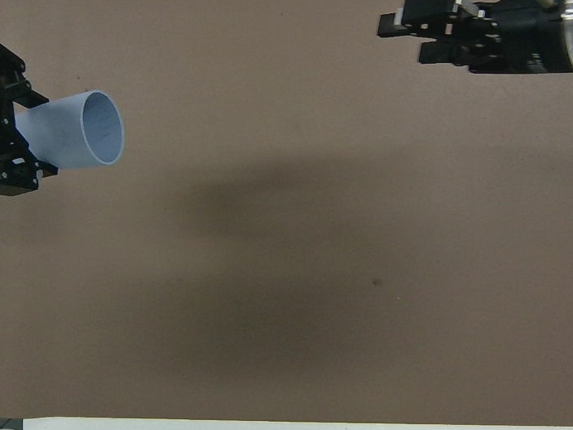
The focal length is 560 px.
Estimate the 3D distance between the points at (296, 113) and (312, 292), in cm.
26.9
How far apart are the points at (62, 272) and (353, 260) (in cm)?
43.3
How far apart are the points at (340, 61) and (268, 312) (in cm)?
39.5
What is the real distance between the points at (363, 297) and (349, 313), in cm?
3.1
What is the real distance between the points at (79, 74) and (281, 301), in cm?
46.0
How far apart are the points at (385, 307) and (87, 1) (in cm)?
65.3
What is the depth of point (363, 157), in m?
0.852
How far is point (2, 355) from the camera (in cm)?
81.4
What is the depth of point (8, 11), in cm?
86.9
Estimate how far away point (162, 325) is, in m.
0.831
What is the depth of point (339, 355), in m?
0.827
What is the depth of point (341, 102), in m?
0.859
